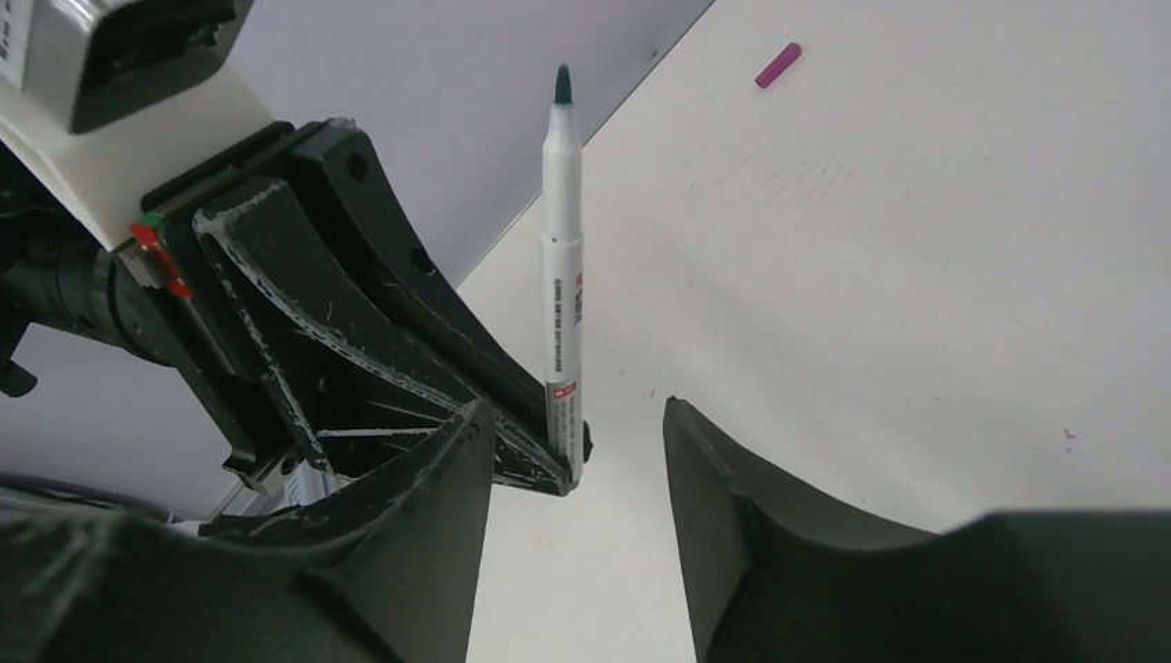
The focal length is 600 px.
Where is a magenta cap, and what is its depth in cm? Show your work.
Position in the image: (778, 65)
Opposite edges: (758, 86), (800, 44)
Size in the image = sqrt((800 - 758)^2 + (86 - 44)^2) = 59 px
True size: about 4.6 cm
Depth = focal length * true size / size in the image = 600 * 4.6 / 59 = 46.8 cm
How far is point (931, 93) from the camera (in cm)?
40.2
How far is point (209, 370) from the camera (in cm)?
16.0
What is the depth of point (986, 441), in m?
0.296
